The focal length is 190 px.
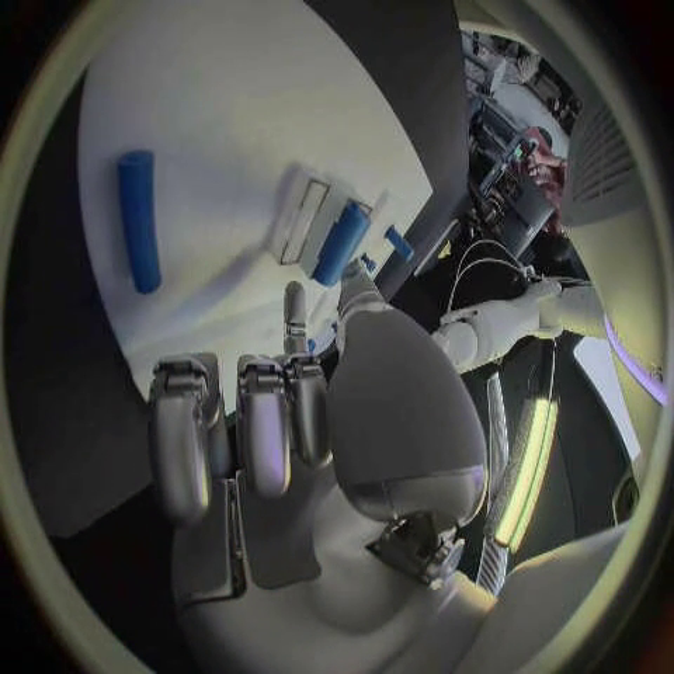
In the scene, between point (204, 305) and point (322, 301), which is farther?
point (322, 301)

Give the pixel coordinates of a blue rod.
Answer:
[138, 216]

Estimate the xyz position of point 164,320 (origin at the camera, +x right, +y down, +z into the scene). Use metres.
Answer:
(-0.108, -0.008, 0.093)

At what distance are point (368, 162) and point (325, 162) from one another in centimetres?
4.6

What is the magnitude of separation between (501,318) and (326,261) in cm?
41.9

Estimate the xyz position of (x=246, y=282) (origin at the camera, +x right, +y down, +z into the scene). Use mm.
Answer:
(-65, -32, 132)

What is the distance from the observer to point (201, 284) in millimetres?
102

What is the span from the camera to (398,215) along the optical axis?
0.232 meters

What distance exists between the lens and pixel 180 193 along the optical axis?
59mm

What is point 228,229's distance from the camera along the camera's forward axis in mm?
92

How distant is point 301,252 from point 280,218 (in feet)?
0.091

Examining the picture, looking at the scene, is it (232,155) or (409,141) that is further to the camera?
(409,141)

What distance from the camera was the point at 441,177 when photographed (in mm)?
245

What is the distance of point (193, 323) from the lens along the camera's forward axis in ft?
0.375

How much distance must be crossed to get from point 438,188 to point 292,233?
31.4cm

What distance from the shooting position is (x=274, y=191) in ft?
0.318

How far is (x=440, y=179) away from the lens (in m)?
0.244

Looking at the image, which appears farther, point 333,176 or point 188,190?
point 333,176
